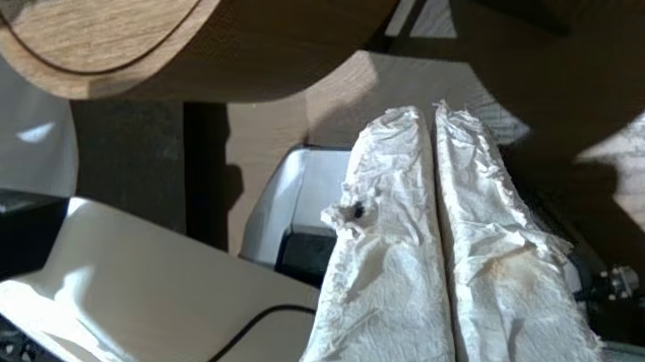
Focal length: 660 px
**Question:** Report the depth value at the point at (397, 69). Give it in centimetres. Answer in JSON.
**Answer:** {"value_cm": 99.9}

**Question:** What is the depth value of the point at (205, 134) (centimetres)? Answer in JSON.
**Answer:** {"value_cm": 122.4}

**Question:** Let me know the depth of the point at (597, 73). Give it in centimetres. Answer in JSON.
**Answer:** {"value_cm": 81.0}

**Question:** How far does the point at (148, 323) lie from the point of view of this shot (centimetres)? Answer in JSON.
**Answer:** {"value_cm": 40.9}

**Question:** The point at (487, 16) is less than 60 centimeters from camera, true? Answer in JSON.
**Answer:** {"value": false}

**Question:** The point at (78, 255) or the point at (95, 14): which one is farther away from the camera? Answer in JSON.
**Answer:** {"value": "point at (95, 14)"}

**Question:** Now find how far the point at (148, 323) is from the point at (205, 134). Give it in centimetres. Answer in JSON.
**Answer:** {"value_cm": 84.0}

